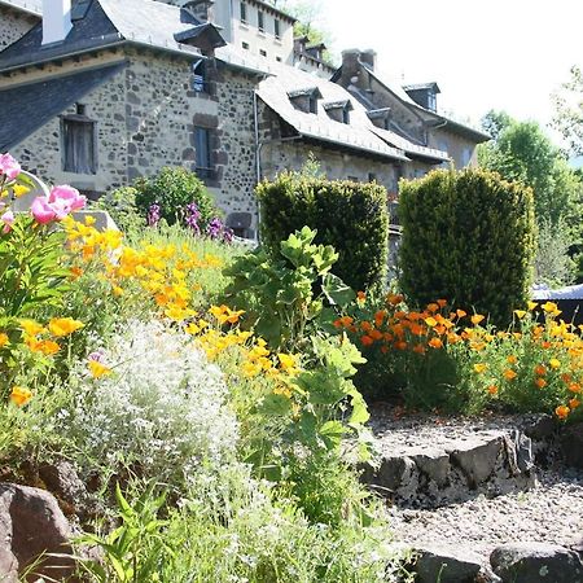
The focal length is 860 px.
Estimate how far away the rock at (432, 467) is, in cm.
495.7
